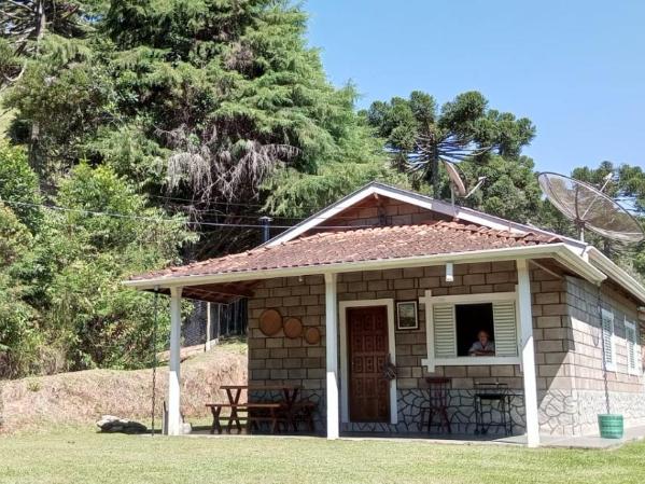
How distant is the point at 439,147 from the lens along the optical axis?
3318 centimetres

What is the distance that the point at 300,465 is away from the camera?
26.2ft

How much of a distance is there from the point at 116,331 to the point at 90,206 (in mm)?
3213

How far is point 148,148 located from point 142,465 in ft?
49.8

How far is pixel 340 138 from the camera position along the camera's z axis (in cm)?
2564

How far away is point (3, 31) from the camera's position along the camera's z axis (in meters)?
25.3

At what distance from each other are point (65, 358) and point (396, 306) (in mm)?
7683

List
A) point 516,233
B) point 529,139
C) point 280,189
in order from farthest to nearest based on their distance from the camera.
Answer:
point 529,139
point 280,189
point 516,233

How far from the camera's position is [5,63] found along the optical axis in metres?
20.8

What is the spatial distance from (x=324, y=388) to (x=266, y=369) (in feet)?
3.65

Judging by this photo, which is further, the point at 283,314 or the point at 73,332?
the point at 73,332

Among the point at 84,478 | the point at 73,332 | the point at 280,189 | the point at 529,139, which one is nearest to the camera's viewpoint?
the point at 84,478

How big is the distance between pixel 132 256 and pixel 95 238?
41.2 inches

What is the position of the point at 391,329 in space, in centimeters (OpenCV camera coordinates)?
(107, 136, 1275)

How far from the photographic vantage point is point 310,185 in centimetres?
2232

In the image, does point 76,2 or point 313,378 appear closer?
point 313,378

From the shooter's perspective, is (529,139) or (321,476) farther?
(529,139)

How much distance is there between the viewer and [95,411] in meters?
14.8

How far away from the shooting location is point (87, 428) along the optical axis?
14.1 meters

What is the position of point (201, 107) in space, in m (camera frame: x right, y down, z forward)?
(-3.51, -3.91, 23.46)

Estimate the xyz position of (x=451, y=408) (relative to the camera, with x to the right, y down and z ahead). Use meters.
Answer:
(1.92, 2.47, 12.23)

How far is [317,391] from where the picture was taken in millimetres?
13135

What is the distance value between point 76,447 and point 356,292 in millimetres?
5057
